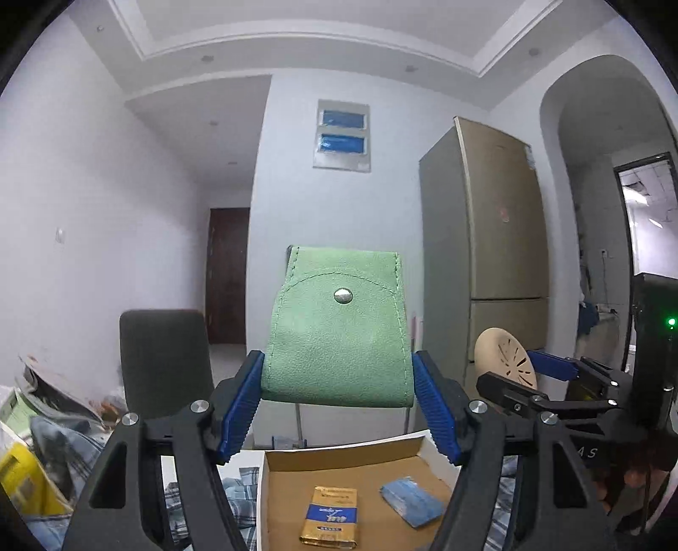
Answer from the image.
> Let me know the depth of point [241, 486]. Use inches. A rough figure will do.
approx. 10 inches
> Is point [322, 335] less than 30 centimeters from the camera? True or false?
true
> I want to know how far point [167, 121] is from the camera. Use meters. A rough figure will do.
approx. 1.65 meters
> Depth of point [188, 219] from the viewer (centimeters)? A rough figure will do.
approx. 301 centimeters
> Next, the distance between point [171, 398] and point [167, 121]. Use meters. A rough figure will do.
approx. 2.34 meters
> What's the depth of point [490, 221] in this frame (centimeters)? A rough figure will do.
approx. 93 centimeters
